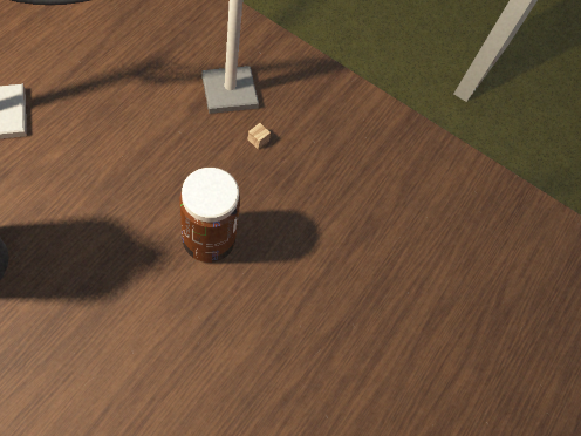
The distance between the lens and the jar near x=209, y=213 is 64.2 cm.
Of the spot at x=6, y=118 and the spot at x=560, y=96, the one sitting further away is the spot at x=560, y=96.
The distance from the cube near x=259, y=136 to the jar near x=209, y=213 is 21.1 cm.
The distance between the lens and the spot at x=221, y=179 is 66.1 cm.
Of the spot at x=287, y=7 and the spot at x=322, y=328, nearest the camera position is the spot at x=322, y=328.
